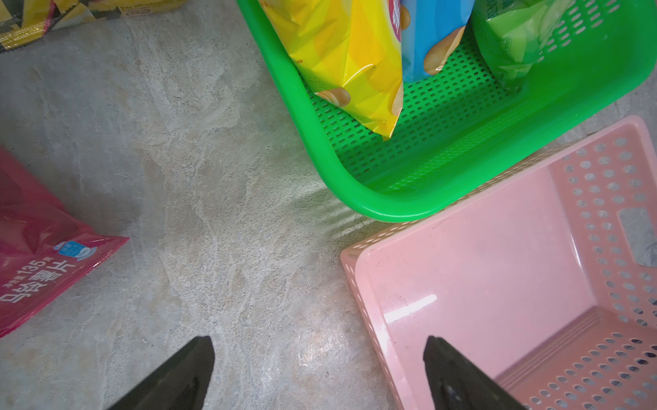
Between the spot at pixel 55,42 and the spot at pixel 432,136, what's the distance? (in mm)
around 374 mm
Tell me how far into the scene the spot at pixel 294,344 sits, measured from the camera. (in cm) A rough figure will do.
around 23 cm
